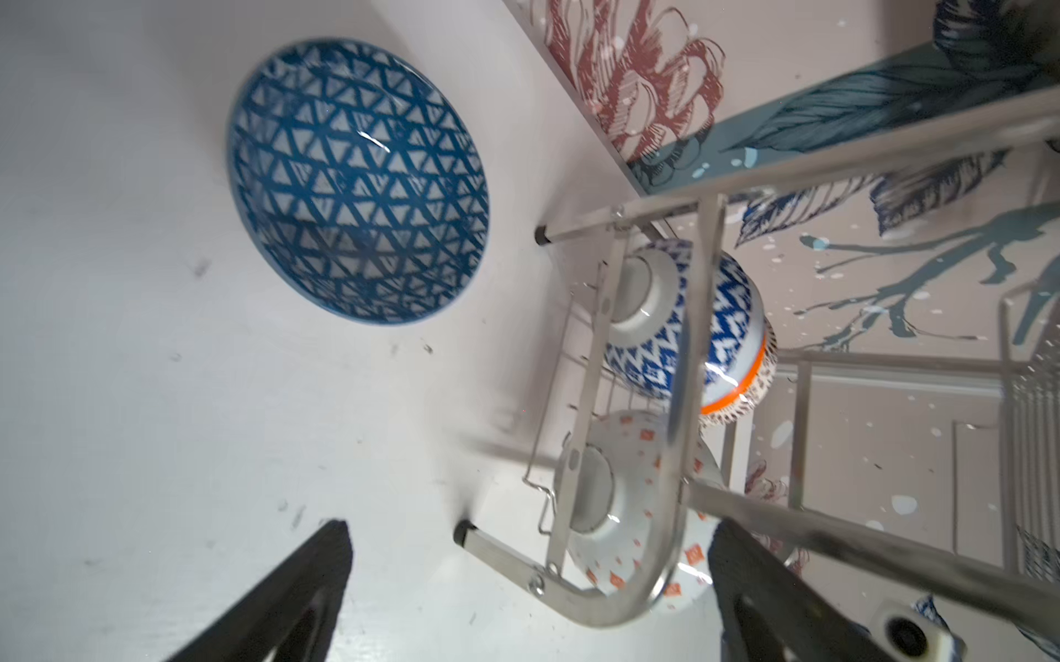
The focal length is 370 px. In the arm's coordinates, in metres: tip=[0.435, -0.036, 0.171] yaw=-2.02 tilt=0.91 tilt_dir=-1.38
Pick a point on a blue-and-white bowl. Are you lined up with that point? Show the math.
Blue-and-white bowl: at (355, 166)
Where the gripper would land if it went straight down: (316, 430)
Error right in the image ≈ 0.013 m
Error up in the image ≈ 0.134 m
Image right, in the arm's axes = (cos(yaw), sin(yaw)) = (cos(-2.02), sin(-2.02)) = (-0.434, -0.901)
Image up, in the arm's axes = (-sin(yaw), cos(yaw)) = (0.901, -0.434)
Move = error right × image right + error up × image up = 0.013 × (-0.434, -0.901) + 0.134 × (0.901, -0.434) = (0.115, -0.070) m
Goal = tip + move = (0.435, -0.036) + (0.115, -0.070) = (0.550, -0.106) m
Length of the move = √(0.115² + (-0.070)²) = 0.135 m
Lined up (within 0.02 m)? 0.135 ≥ 0.02, so no
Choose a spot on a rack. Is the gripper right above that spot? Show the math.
Rack: at (955, 132)
Where the gripper would land if it went straight down: (316, 430)
Error right in the image ≈ 0.158 m
Error up in the image ≈ 0.124 m
Image right, in the arm's axes = (cos(yaw), sin(yaw)) = (cos(-2.02), sin(-2.02)) = (-0.434, -0.901)
Image up, in the arm's axes = (-sin(yaw), cos(yaw)) = (0.901, -0.434)
Move = error right × image right + error up × image up = 0.158 × (-0.434, -0.901) + 0.124 × (0.901, -0.434) = (0.043, -0.196) m
Goal = tip + move = (0.435, -0.036) + (0.043, -0.196) = (0.478, -0.232) m
Length of the move = √(0.043² + (-0.196)²) = 0.201 m
Lined up (within 0.02 m)? 0.201 ≥ 0.02, so no
